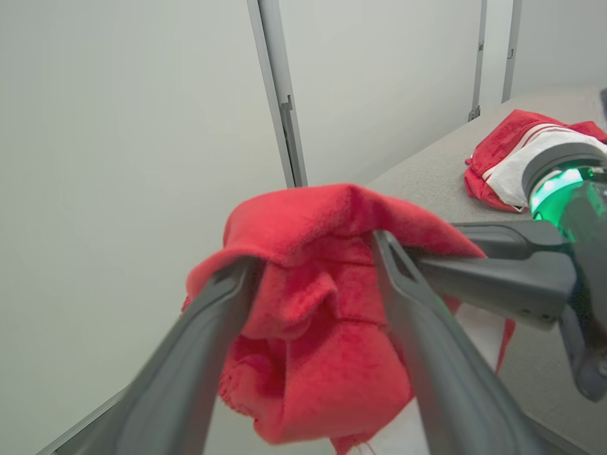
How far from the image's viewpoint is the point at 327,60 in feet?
2.46

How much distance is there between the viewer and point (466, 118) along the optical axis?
4.553 ft

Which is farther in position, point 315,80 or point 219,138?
point 315,80

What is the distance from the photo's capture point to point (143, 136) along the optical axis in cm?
53.4

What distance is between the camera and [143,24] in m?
0.48

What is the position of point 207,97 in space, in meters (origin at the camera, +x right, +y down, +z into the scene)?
(-0.181, -0.249, 0.587)

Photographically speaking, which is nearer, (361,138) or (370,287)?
(370,287)

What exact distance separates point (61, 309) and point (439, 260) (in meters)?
0.62

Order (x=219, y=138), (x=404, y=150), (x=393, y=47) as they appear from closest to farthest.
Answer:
(x=219, y=138), (x=393, y=47), (x=404, y=150)

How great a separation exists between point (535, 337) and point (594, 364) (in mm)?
327

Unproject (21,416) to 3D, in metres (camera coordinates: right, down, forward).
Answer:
(-0.477, 0.321, 0.526)

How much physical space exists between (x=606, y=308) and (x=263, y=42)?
2.309 ft

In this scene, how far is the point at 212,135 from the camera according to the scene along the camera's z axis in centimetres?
61.7

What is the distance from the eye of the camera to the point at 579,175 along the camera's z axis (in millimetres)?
131

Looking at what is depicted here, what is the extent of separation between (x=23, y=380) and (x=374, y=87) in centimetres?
102.2

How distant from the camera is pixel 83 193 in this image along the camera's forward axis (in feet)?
1.64

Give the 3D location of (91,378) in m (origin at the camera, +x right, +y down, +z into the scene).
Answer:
(-0.396, 0.283, 0.592)

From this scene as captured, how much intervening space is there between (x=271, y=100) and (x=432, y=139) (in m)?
0.82

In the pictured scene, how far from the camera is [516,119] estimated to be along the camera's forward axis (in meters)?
0.42

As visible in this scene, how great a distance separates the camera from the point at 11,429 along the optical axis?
1.708 feet

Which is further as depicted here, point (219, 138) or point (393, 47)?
point (393, 47)

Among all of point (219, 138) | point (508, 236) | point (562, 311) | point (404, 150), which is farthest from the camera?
point (404, 150)

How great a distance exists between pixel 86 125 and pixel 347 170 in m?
0.66
